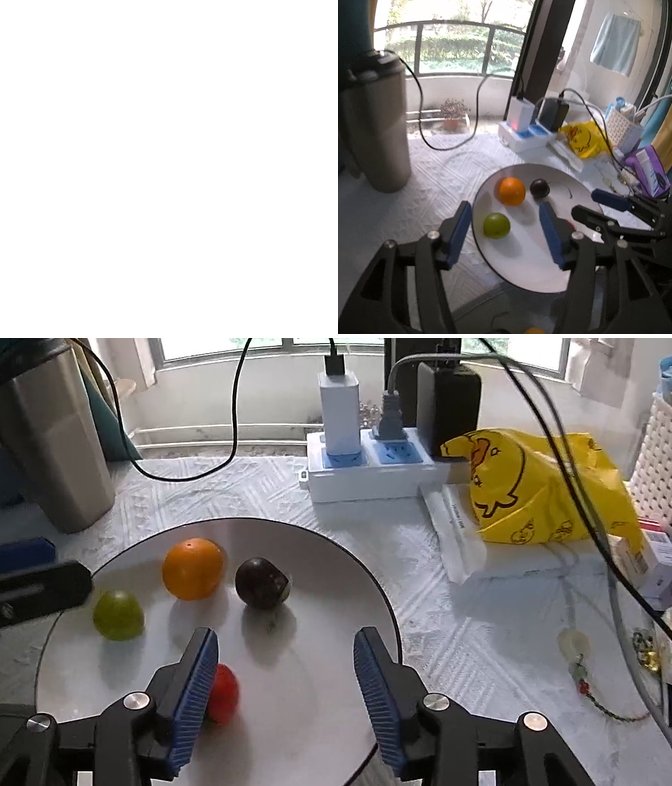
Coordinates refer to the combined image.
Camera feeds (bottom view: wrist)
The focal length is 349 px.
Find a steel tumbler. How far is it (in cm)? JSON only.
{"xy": [56, 440], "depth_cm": 21.7}
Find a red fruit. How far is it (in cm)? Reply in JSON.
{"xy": [226, 695], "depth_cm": 13.7}
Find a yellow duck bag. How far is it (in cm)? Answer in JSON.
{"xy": [544, 491], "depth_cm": 14.7}
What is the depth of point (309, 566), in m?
0.19
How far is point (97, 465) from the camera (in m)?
0.26
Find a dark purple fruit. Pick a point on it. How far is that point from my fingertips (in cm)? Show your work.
Where the fingertips would meet: at (287, 639), depth: about 12.9 cm
Dark purple fruit: at (261, 583), depth: about 17.3 cm
Ahead = object depth - fingertip depth = 17.3 - 12.9 = 4.4 cm
Right of the fingertips: about -1.3 cm
Down from the fingertips: about -1.7 cm
Straight-line distance = sqrt(ahead^2 + right^2 + down^2) = sqrt(4.4^2 + (-1.3)^2 + (-1.7)^2) = 4.9 cm
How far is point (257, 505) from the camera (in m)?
0.27
